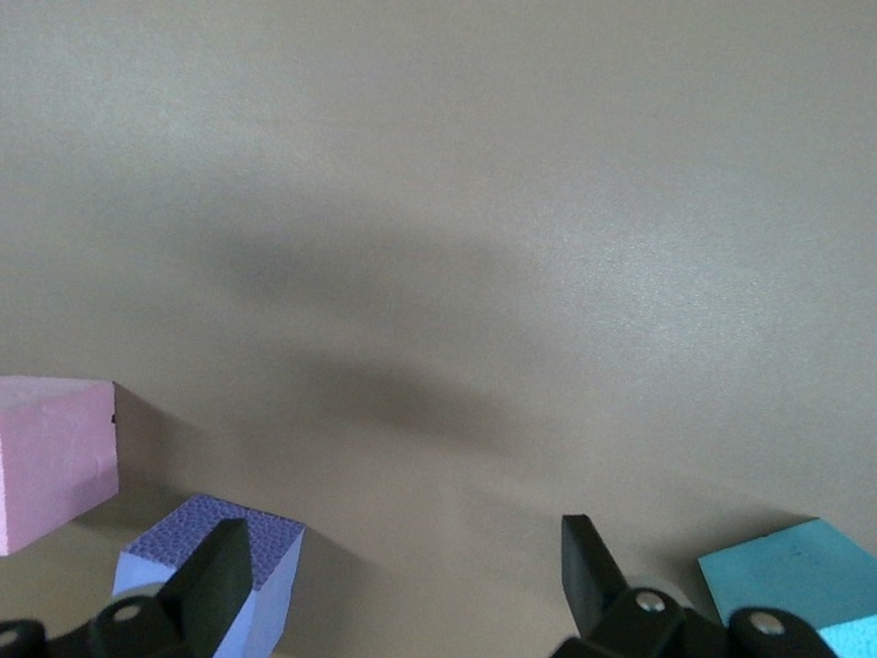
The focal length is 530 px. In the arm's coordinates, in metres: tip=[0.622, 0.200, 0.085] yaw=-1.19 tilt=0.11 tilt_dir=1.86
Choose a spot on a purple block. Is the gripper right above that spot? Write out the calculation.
Purple block: pixel (59, 469)
Spot straight below the gripper: (436, 435)
Offset right in the image ≈ -0.165 m
Offset up in the image ≈ -0.008 m
Image right, in the arm's axes = (cos(yaw), sin(yaw)) = (cos(-1.19), sin(-1.19)) = (0.372, -0.928)
Image up, in the arm's axes = (-sin(yaw), cos(yaw)) = (0.928, 0.372)
Move = offset right × image right + offset up × image up = -0.165 × (0.372, -0.928) + (-0.008) × (0.928, 0.372) = (-0.069, 0.150) m
Goal = tip + move = (0.622, 0.200) + (-0.069, 0.150) = (0.553, 0.350) m
Distance to move = √((-0.069)² + 0.150²) = 0.165 m
Lined up (within 0.02 m)? 0.165 ≥ 0.02, so no
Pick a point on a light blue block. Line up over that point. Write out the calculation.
Light blue block: pixel (805, 569)
Spot straight below the gripper: (436, 435)
Offset right in the image ≈ 0.155 m
Offset up in the image ≈ -0.045 m
Image right, in the arm's axes = (cos(yaw), sin(yaw)) = (cos(-1.19), sin(-1.19)) = (0.372, -0.928)
Image up, in the arm's axes = (-sin(yaw), cos(yaw)) = (0.928, 0.372)
Move = offset right × image right + offset up × image up = 0.155 × (0.372, -0.928) + (-0.045) × (0.928, 0.372) = (0.016, -0.161) m
Goal = tip + move = (0.622, 0.200) + (0.016, -0.161) = (0.638, 0.039) m
Distance to move = √(0.016² + (-0.161)²) = 0.162 m
Lined up before moving (within 0.02 m)? 0.162 ≥ 0.02, so no
